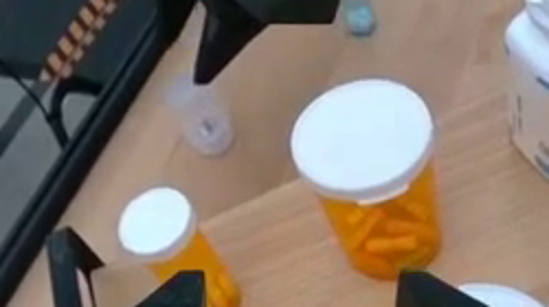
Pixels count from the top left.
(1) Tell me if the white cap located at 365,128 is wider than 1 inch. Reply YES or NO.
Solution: YES
